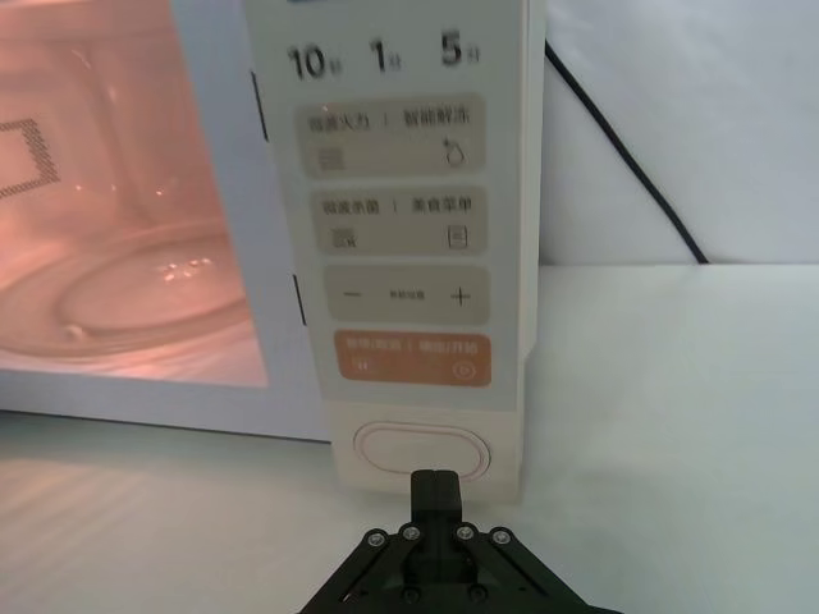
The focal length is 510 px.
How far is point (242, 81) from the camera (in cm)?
15.5
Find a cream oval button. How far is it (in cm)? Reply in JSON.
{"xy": [421, 450], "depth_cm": 21.0}
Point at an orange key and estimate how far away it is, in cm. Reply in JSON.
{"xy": [413, 357], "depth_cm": 18.8}
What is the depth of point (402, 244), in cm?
16.8
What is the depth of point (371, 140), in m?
0.154
